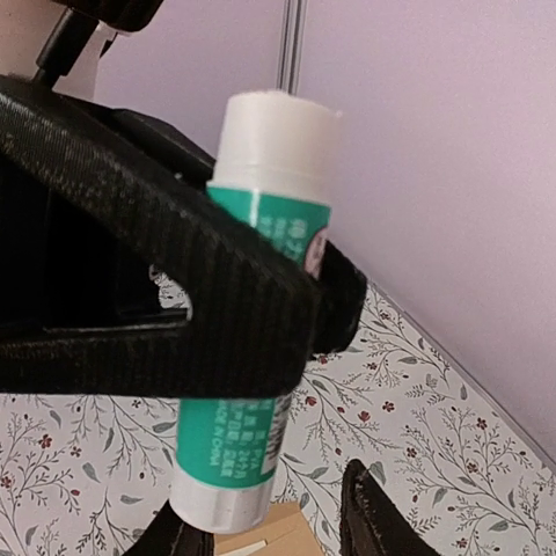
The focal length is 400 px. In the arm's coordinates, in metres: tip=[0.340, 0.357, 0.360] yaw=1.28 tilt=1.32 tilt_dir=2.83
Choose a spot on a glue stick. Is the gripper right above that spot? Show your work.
Glue stick: pixel (277, 141)
Spot straight below the gripper: (275, 477)
Error right in the picture ≈ -0.006 m
Error up in the picture ≈ 0.011 m
Picture right, in the arm's axes = (cos(yaw), sin(yaw)) = (cos(1.28), sin(1.28)) = (0.287, 0.958)
Picture up, in the arm's axes = (-sin(yaw), cos(yaw)) = (-0.958, 0.287)
Move = error right * picture right + error up * picture up = -0.006 * (0.287, 0.958) + 0.011 * (-0.958, 0.287) = (-0.012, -0.003) m
New position = tip + move = (0.340, 0.357) + (-0.012, -0.003) = (0.328, 0.354) m
Length of the move = sqrt((-0.012)^2 + (-0.003)^2) = 0.012 m
Lined up (within 0.02 m)? 0.012 < 0.02, so yes
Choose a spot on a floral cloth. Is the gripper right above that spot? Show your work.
Floral cloth: pixel (66, 474)
Spot straight below the gripper: (275, 477)
Error right in the picture ≈ -0.217 m
Error up in the picture ≈ 0.110 m
Picture right, in the arm's axes = (cos(yaw), sin(yaw)) = (cos(1.28), sin(1.28)) = (0.287, 0.958)
Picture up, in the arm's axes = (-sin(yaw), cos(yaw)) = (-0.958, 0.287)
Move = error right * picture right + error up * picture up = -0.217 * (0.287, 0.958) + 0.110 * (-0.958, 0.287) = (-0.168, -0.176) m
New position = tip + move = (0.340, 0.357) + (-0.168, -0.176) = (0.172, 0.181) m
Length of the move = sqrt((-0.168)^2 + (-0.176)^2) = 0.243 m
Lined up (within 0.02 m)? 0.243 >= 0.02, so no
